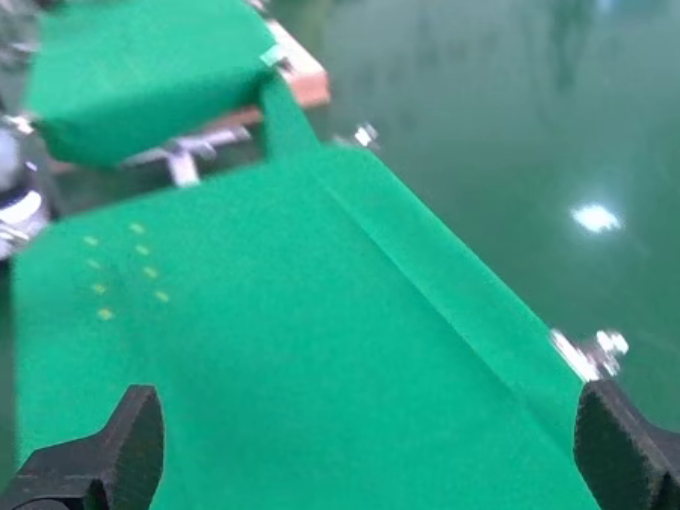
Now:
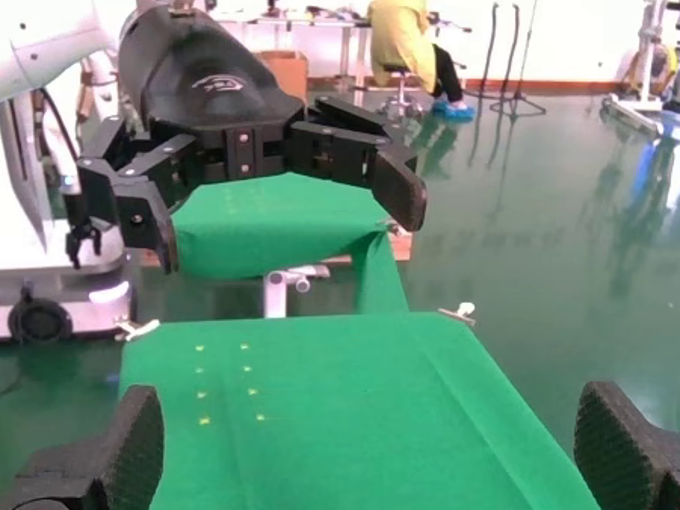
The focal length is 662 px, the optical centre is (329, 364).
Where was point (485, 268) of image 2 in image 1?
[423, 90]
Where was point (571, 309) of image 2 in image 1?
[512, 113]
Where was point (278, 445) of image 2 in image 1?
[184, 323]
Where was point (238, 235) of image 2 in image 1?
[121, 111]
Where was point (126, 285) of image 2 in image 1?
[37, 196]
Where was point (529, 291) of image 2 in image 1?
[465, 104]
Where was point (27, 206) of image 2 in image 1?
out of view
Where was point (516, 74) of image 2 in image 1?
out of view
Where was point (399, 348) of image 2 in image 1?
[303, 192]
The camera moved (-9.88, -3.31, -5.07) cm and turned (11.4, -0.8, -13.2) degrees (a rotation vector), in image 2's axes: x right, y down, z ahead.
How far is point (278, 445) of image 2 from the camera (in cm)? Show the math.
Same point in image 1: (184, 323)
Lens distortion: small
Corrected for the turn = (184, 323) rotated by (-11.4, 0.8, 13.2) degrees = (191, 423)
Shift in x = 191 - 278 = -87 px
Pixels from centre = 191 - 329 = -138 px
Depth = (focal length * move right - pixels from centre * move ahead) / shift = (662 * (-9.88) - (-138) * (-5.07)) / (-87) = (-6540.56 - 699.66) / (-87) = -7240.22 / (-87) = 83.2 cm
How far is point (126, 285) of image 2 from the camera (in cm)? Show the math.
Same point in image 1: (37, 196)
Lens distortion: small
Corrected for the turn = (37, 196) rotated by (-11.4, 0.8, 13.2) degrees = (88, 273)
Shift in x = 88 - 126 = -38 px
Pixels from centre = 88 - 329 = -241 px
Depth = (focal length * move right - pixels from centre * move ahead) / shift = (662 * (-9.88) - (-241) * (-5.07)) / (-38) = (-6540.56 - 1221.87) / (-38) = -7762.43 / (-38) = 204.3 cm
